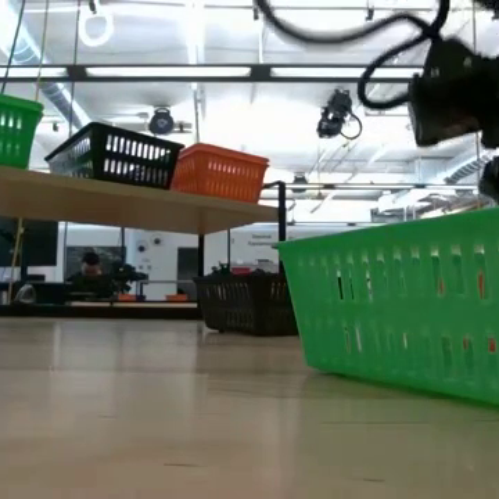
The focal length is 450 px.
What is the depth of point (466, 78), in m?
0.270
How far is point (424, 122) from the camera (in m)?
0.296
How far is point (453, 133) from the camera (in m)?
0.320
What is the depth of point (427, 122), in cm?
30.2
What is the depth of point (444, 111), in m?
0.289
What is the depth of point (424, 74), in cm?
28.2
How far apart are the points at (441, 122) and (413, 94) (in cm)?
2.9
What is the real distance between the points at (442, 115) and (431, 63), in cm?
3.5
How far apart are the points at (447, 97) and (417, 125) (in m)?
0.023
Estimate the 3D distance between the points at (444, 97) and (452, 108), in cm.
0.9
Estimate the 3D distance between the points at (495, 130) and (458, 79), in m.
0.060
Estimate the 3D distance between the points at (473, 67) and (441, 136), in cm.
6.1
